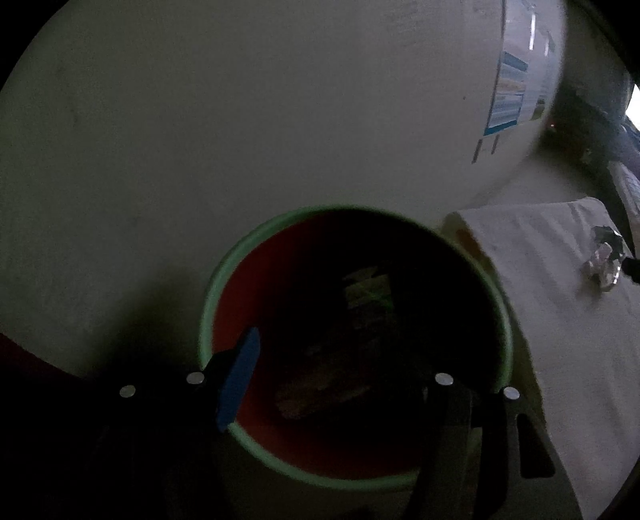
distance from camera to the spot at (467, 245)?
Around 9.0 inches
Where along the depth axis is the spot at (179, 229), counting from the camera?
Around 8.9 inches
Find the depth of the spot at (137, 319).
Around 9.9 inches
How far back from the lens is the spot at (345, 278)?
Around 9.6 inches
What distance is the spot at (311, 389) from the camera at?
Around 8.6 inches
What's the range from the camera to the spot at (463, 221)?
Around 9.4 inches
Depth of the spot at (531, 270) from the viewer?
Around 7.8 inches
